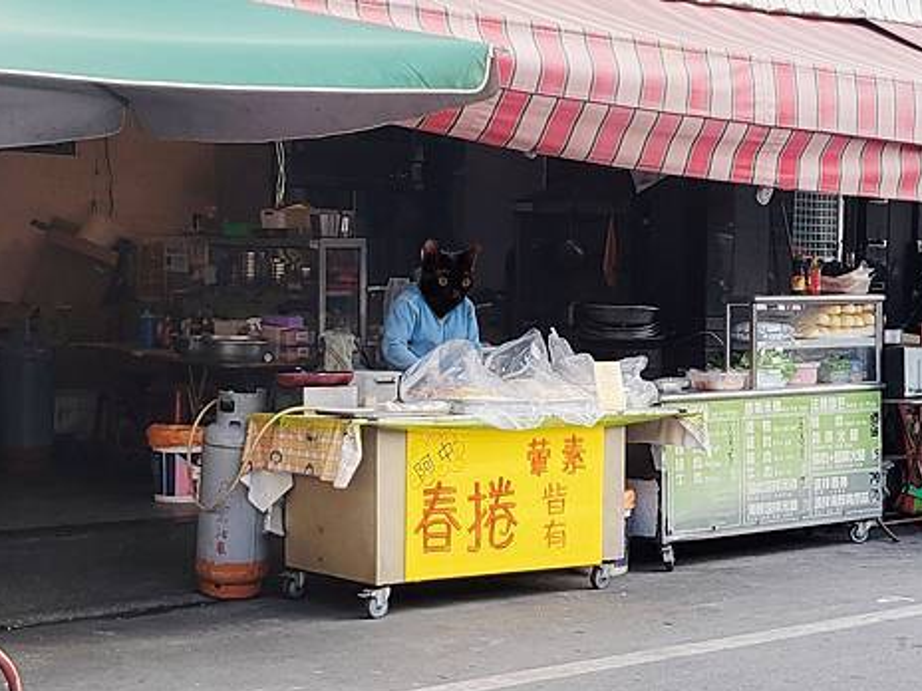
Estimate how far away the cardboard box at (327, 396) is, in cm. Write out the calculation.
Endpoints: (302, 400), (358, 397)
Actual size: about 27.4 cm
Apparent size = sqrt((358 - 302)^2 + (400 - 397)^2) = 56 px
Focal length: about 1690 px
Distance from the camera = focal length * actual size / apparent size = 1690 * 27.4 / 56 = 826.9 cm
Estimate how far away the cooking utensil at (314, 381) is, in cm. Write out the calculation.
Endpoints: (276, 380), (353, 378)
Actual size: about 38.8 cm
Apparent size = sqrt((353 - 276)^2 + (380 - 378)^2) = 77 px
Distance from the camera = focal length * actual size / apparent size = 1690 * 38.8 / 77 = 851.6 cm
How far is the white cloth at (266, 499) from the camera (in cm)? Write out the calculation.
Endpoints: (267, 470), (267, 532)
Actual size: about 30.5 cm
Apparent size = 532 - 470 = 62 px
Distance from the camera = focal length * actual size / apparent size = 1690 * 30.5 / 62 = 831.4 cm
